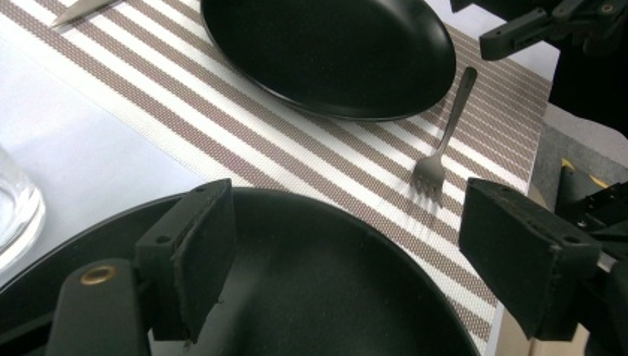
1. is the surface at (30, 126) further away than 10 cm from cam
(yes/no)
yes
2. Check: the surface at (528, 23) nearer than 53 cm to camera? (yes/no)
yes
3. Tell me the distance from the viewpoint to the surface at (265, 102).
That's 23.6 cm.
